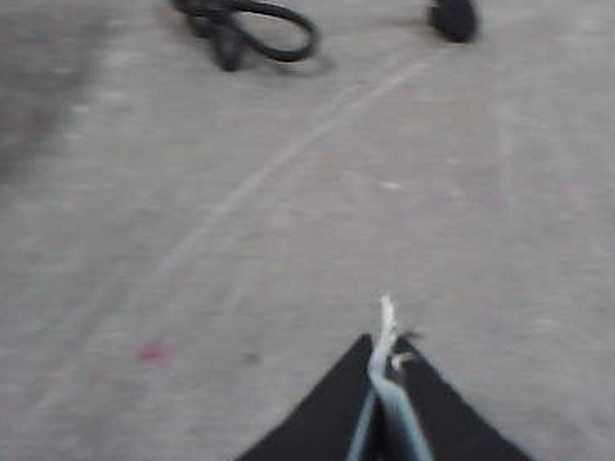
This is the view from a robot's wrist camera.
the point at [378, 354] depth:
117 mm
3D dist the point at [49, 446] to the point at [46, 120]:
229 mm
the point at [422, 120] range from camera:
443 mm
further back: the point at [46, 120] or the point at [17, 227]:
the point at [46, 120]
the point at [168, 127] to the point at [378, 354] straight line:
337 mm
